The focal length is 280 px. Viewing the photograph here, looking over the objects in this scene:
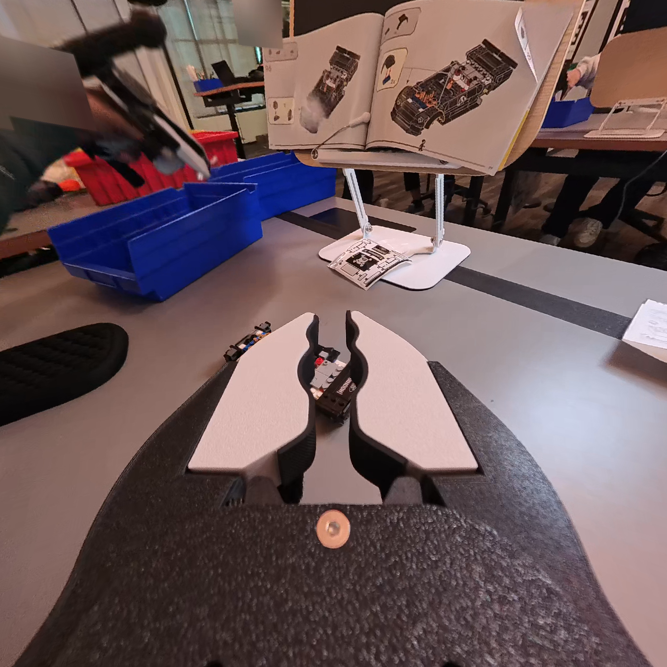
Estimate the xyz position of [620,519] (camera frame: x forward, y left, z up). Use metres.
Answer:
(0.178, -0.183, -0.119)

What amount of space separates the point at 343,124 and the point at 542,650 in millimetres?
444

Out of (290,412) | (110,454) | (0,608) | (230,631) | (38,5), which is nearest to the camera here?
(230,631)

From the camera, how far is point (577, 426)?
226 millimetres

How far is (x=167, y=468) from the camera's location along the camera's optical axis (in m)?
0.063

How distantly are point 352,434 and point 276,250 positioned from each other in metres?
0.522

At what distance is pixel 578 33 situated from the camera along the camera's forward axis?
1.790 metres

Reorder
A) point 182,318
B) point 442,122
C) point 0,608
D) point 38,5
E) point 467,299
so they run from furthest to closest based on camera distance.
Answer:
point 38,5
point 182,318
point 467,299
point 442,122
point 0,608

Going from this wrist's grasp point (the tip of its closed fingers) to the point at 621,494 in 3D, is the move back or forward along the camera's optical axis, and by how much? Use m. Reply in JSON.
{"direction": "forward", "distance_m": 0.045}

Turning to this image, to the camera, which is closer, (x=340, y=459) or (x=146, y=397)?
(x=340, y=459)

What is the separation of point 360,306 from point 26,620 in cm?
37.1

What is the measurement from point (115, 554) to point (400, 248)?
500 mm

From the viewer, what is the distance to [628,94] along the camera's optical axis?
109.6 cm

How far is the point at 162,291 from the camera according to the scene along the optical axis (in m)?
0.430

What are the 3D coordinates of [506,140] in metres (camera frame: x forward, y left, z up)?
(0.265, -0.164, 0.183)

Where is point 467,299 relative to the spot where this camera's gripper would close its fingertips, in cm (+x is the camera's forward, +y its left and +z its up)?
(22.5, -17.6, 3.6)

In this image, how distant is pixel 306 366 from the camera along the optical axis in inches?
3.81

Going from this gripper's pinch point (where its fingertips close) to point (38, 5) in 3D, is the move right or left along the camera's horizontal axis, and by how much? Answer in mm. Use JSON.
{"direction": "left", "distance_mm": 4212}

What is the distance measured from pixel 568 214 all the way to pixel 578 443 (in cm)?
210.4

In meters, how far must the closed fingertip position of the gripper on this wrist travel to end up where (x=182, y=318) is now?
0.333

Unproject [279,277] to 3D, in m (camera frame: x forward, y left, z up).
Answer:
(0.465, 0.089, 0.094)

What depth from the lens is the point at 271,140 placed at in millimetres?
443

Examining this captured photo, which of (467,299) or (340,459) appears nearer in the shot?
(340,459)

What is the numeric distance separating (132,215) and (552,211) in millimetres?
2240

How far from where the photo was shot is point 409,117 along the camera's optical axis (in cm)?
29.0

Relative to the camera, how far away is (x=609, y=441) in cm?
21.5

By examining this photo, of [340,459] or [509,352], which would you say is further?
[509,352]
